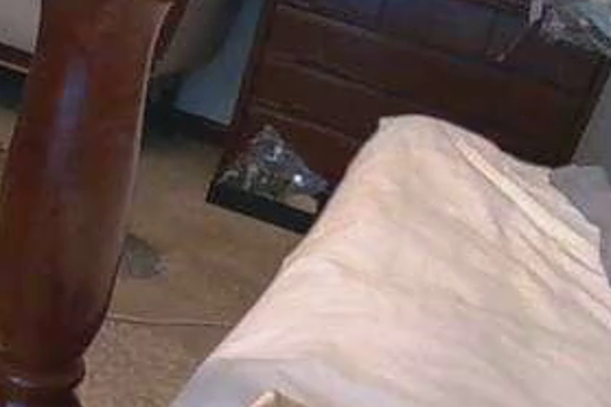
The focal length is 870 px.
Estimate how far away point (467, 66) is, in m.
2.86
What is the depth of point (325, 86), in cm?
300.5
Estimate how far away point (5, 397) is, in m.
0.67
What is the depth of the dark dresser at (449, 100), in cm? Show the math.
Actual span: about 114.0 cm
Edge pixels: (252, 49), (581, 134)
Span in pixels = sqrt((581 - 252)^2 + (134 - 49)^2) = 340 px
Depth = focal length * actual span / span in pixels = 870 * 114.0 / 340 = 291.7 cm
